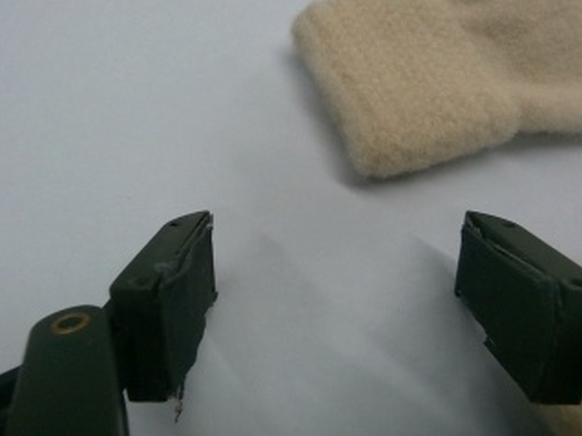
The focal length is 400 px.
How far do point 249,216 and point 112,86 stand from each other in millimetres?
78

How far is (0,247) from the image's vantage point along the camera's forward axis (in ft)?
0.387

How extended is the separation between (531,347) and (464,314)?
3.7cm

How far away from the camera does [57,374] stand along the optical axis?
5.3 cm

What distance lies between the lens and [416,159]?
0.114 m

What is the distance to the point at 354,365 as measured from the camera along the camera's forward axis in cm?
9.8

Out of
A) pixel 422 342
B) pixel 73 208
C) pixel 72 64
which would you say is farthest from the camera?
pixel 72 64

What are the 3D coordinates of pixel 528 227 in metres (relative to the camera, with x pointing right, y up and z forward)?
(0.070, -0.003, 0.115)

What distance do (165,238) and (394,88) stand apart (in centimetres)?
8.1

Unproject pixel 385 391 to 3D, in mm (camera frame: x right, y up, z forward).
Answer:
(23, -42, 95)

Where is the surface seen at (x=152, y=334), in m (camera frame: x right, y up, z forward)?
(-0.022, -0.019, 0.065)

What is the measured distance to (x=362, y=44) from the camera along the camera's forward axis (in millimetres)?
127

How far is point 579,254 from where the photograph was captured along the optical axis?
11.0 centimetres

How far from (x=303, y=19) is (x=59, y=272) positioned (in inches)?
4.40

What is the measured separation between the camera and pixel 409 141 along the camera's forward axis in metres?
0.112

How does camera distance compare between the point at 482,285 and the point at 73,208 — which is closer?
the point at 482,285

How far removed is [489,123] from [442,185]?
0.073ft

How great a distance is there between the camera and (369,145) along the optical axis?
0.113 m

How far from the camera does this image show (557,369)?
0.063 meters

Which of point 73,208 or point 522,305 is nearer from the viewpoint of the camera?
point 522,305

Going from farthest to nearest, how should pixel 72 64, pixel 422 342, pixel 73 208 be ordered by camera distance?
1. pixel 72 64
2. pixel 73 208
3. pixel 422 342

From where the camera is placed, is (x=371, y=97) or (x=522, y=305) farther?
(x=371, y=97)
